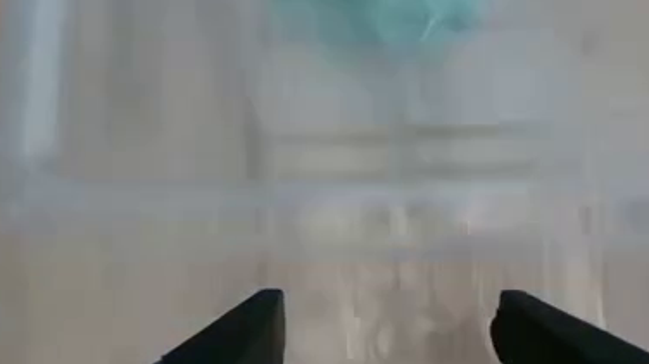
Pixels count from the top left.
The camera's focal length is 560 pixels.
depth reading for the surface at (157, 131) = 0.34 m.
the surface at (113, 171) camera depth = 0.34 m.
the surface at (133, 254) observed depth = 0.32 m.
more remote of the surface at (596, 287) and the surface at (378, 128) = The surface at (378, 128).
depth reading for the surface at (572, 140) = 0.29 m.
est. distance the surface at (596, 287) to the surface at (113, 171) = 0.28 m.
